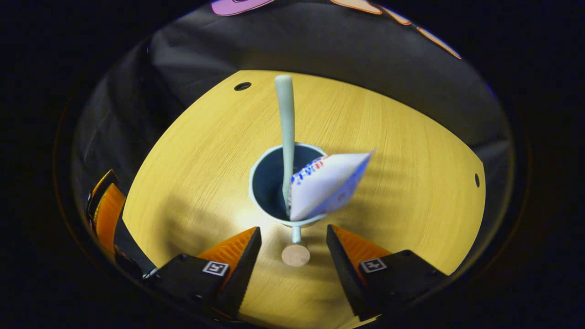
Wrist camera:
> Tell me how far into the scene the desktop at pixel (192,173) sits, measured from the camera.
Depth: 24 cm.
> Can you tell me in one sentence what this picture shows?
A robot gripper's two black and orange fingers are open over a light wood tabletop, near a light blue cup with a pale stick-like handle and a white packet with blue and red print in it.
> Under 24 cm from the camera, the small round tan disc at pixel (295,255)?
Yep.
> I need the actual distance from the small round tan disc at pixel (295,255) to the spot at pixel (395,89), not the on-screen one.
Best guess: 48 cm.
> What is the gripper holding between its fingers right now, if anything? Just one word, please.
Nothing
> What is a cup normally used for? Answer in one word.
Drinking
> If you stretched a string from the spot at pixel (393,230) straight to the desktop at pixel (192,173), how long would it be?
About 38 cm, straight-line.
